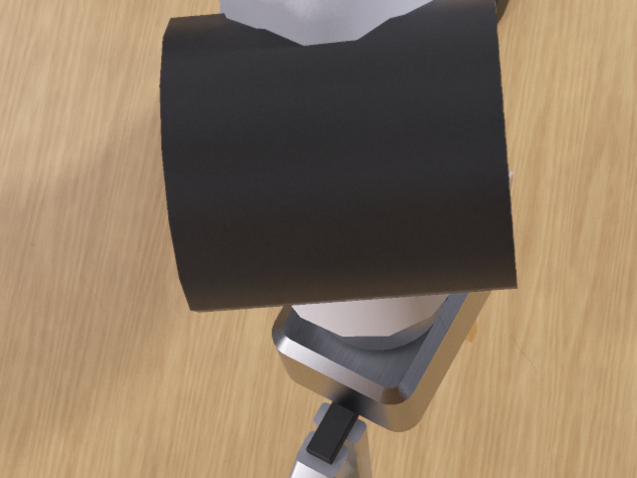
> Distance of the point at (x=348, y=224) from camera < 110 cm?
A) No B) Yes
B) Yes
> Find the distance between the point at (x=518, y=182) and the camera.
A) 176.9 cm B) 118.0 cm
B) 118.0 cm
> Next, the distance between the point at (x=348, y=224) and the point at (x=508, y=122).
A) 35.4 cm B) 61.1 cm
B) 61.1 cm
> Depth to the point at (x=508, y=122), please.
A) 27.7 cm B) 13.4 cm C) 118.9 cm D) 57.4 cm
C) 118.9 cm
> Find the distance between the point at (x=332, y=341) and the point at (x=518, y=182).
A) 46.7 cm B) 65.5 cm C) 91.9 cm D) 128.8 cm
A) 46.7 cm
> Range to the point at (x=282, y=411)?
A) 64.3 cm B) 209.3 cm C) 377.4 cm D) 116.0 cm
D) 116.0 cm
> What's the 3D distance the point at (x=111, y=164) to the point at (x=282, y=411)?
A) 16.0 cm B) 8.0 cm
A) 16.0 cm
